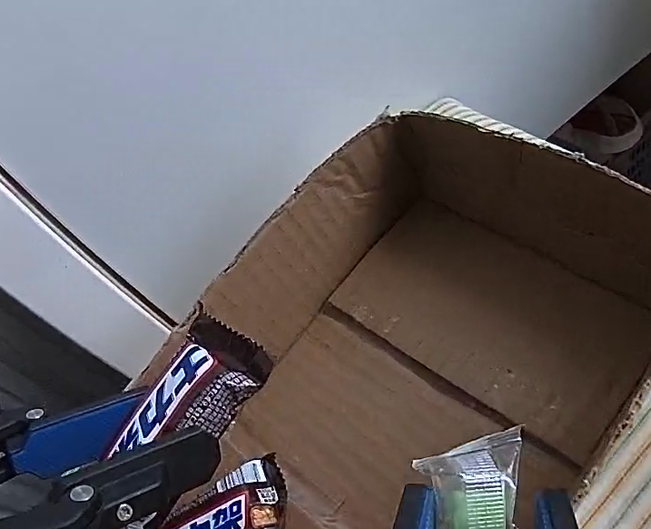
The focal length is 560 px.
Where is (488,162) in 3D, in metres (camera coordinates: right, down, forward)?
(0.071, -0.048, 0.244)

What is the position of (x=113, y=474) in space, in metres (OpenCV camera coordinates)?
(-0.060, 0.052, 0.135)

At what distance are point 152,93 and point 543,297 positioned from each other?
8.38 inches

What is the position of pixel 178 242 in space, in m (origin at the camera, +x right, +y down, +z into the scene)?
(-0.085, -0.015, 0.315)

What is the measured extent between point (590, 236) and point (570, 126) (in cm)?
46.9

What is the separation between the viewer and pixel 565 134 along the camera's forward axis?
61.8 centimetres

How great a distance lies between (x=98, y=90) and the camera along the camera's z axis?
0.24 metres

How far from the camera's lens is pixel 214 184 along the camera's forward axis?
0.31 meters

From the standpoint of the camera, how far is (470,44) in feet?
1.19

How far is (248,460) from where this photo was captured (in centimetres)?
25.4

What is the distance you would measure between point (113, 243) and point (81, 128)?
6.7 cm

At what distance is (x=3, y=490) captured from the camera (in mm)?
124

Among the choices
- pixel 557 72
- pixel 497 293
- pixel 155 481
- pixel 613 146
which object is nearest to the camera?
pixel 155 481

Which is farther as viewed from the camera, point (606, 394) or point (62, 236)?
point (62, 236)

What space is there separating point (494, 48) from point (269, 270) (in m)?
0.25

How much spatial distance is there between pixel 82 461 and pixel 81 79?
0.17m

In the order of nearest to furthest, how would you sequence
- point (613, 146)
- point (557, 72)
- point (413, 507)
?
1. point (413, 507)
2. point (557, 72)
3. point (613, 146)

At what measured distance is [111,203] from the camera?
0.28 metres

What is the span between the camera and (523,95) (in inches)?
16.68

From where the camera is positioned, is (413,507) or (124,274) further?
(124,274)

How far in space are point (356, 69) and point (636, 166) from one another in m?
0.53

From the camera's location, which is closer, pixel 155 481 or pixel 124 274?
pixel 155 481

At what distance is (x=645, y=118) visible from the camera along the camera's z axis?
0.61 metres
